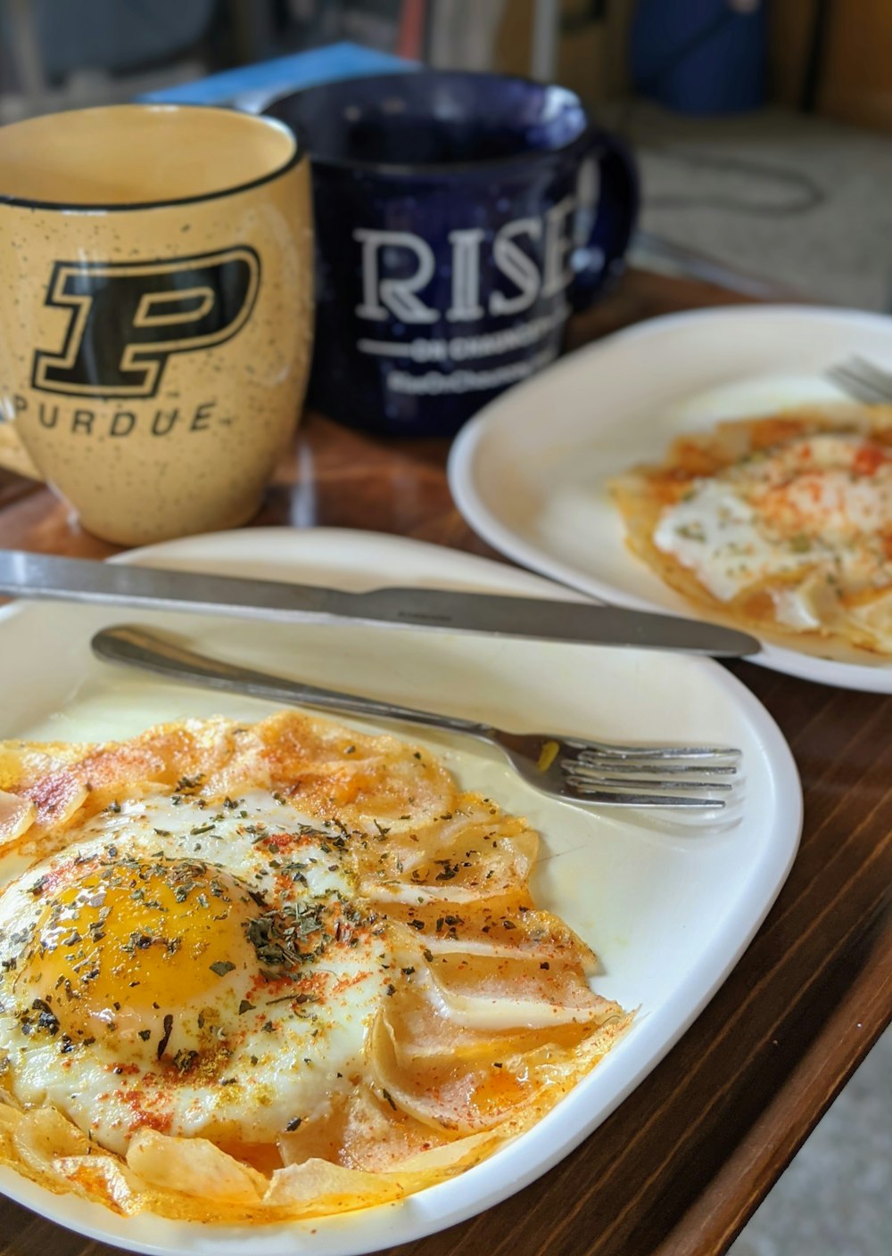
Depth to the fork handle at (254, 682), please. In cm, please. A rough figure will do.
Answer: Approximately 47 cm
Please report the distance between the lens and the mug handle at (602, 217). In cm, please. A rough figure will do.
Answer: Approximately 63 cm
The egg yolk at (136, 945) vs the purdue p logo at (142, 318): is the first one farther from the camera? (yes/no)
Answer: No
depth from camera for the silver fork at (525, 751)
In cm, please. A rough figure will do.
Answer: Approximately 44 cm
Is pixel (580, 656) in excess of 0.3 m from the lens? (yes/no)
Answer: Yes
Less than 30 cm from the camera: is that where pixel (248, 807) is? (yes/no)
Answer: No
